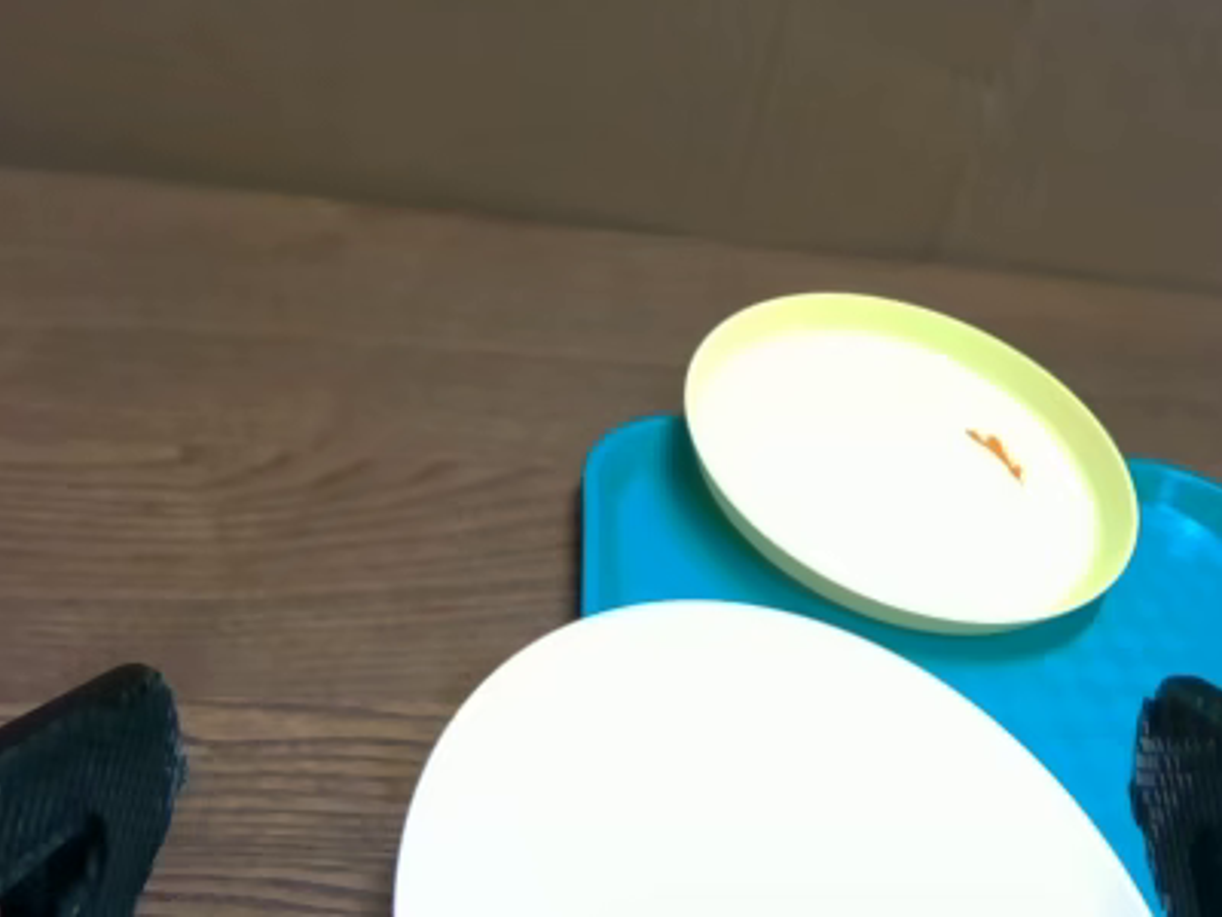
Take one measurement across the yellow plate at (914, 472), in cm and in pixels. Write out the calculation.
Actual size ≈ 18.1 cm
Edges: (693, 358), (1120, 571)
Size in pixels = √((1120 - 693)² + (571 - 358)²) = 477 px
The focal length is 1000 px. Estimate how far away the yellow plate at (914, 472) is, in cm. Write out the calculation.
Depth = focal length · actual size / size in pixels = 1000 · 18.1 / 477 = 37.9 cm
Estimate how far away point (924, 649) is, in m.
0.342
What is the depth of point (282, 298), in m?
0.481
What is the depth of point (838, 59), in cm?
58.3
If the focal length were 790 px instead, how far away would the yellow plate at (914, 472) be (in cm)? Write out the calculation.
Depth = focal length · actual size / size in pixels = 790 · 18.1 / 477 = 30.0 cm
